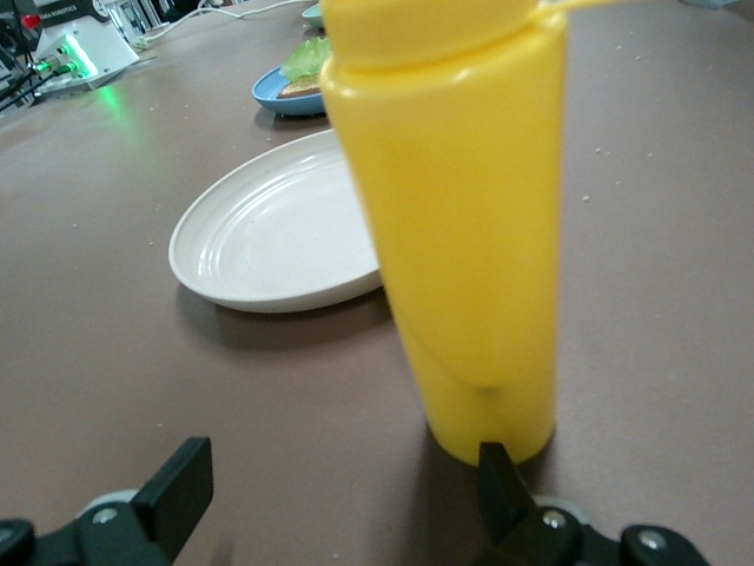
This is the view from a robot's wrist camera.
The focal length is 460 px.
what in-plane offset gets the end effector aligned with the yellow squeeze bottle @ (443, 91) in the wrist cam view
Use a full sentence.
The alignment correction needed for the yellow squeeze bottle @ (443, 91) in the gripper's own frame is 21 mm right and 102 mm up.
What distance is the yellow squeeze bottle @ (443, 91) from the camera at? Use a full sentence.
Seen from the camera, the yellow squeeze bottle @ (443, 91) lies at a depth of 76 mm.
